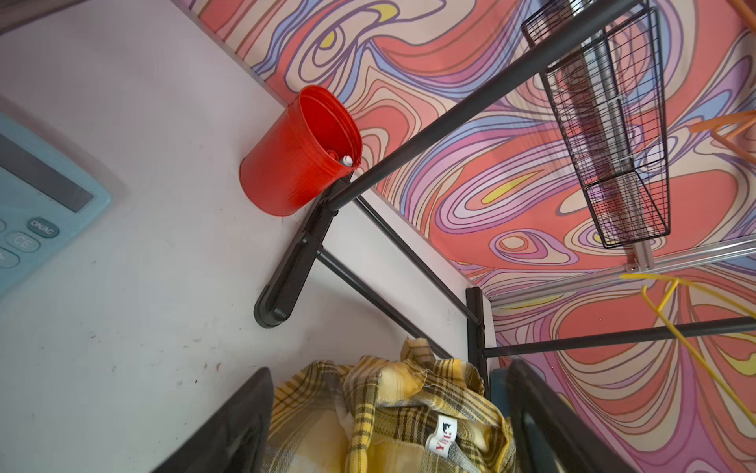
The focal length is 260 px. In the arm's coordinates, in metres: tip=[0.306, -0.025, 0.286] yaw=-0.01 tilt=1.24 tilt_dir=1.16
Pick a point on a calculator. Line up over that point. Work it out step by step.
Calculator: pixel (67, 198)
Spot straight below the gripper: (158, 406)
Error right in the image: about -0.125 m
Error up in the image: about 0.135 m
Image right, in the arm's axes = (cos(yaw), sin(yaw)) = (cos(-0.01), sin(-0.01)) = (1.000, -0.010)
Image up, in the arm's axes = (-sin(yaw), cos(yaw)) = (0.010, 1.000)
Move = error right * image right + error up * image up = -0.125 * (1.000, -0.010) + 0.135 * (0.010, 1.000) = (-0.124, 0.136) m
New position = tip + move = (0.306, -0.025) + (-0.124, 0.136) = (0.182, 0.111) m
Length of the move = sqrt((-0.124)^2 + 0.136^2) = 0.184 m
Lined up already (within 0.02 m)? 0.184 >= 0.02, so no
